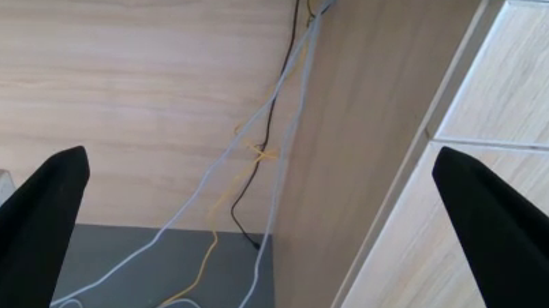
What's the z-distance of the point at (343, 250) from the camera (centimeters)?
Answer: The depth is 61.9 centimeters.
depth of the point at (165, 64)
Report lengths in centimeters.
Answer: The depth is 93.5 centimeters.
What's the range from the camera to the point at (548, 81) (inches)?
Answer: Somewhere near 14.2 inches.
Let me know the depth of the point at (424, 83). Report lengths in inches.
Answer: Around 16.4 inches.
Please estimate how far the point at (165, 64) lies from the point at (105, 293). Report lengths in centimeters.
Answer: 62.6 centimeters or so.
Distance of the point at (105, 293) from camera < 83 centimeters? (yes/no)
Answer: No
